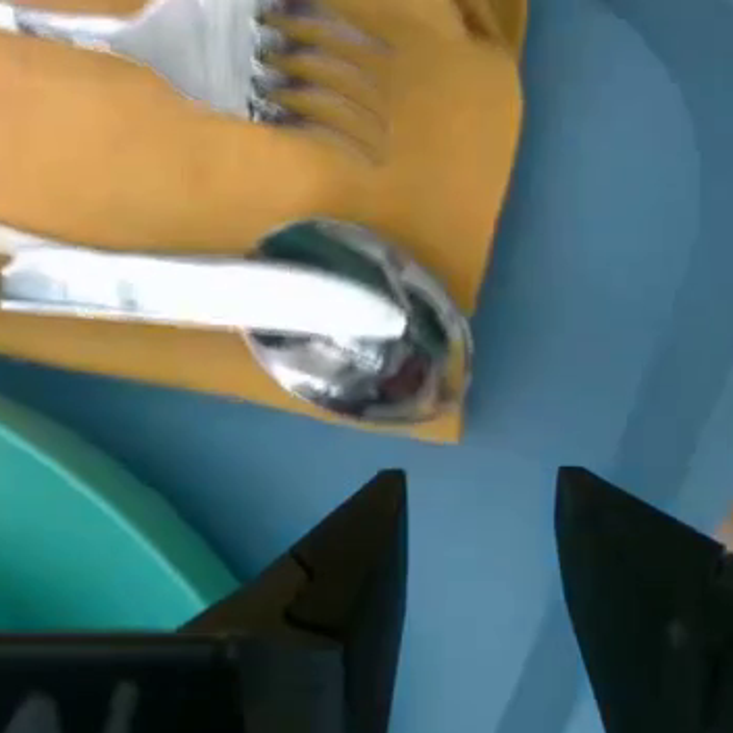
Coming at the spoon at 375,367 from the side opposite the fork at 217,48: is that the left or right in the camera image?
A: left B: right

B

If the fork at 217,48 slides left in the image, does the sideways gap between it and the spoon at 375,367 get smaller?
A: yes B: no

B

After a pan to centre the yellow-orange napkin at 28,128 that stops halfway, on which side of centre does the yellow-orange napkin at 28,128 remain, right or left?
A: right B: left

B

